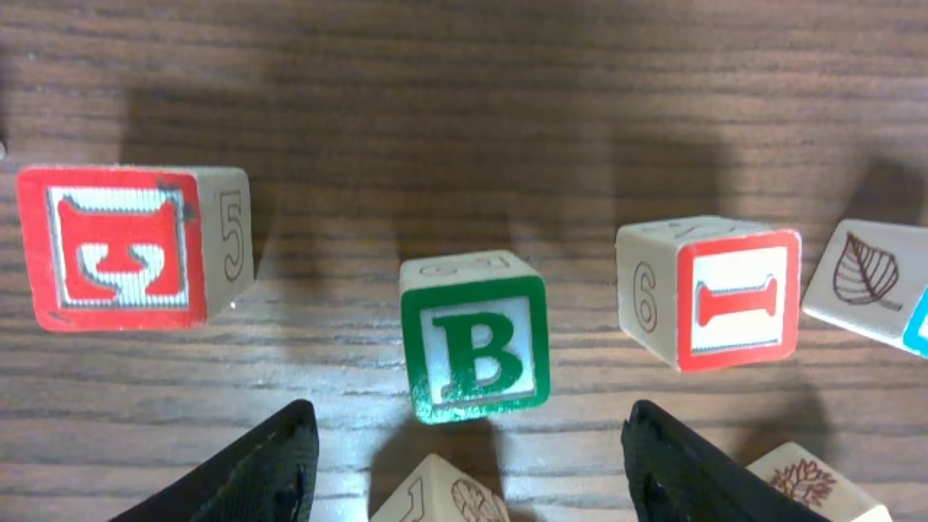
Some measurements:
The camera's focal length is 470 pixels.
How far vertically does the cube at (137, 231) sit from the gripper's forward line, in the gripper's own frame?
up 4.0 cm
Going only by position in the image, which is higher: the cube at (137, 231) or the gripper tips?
the cube at (137, 231)
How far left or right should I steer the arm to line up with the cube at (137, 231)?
left 5.9 cm
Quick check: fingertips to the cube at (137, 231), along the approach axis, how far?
about 0.7 cm
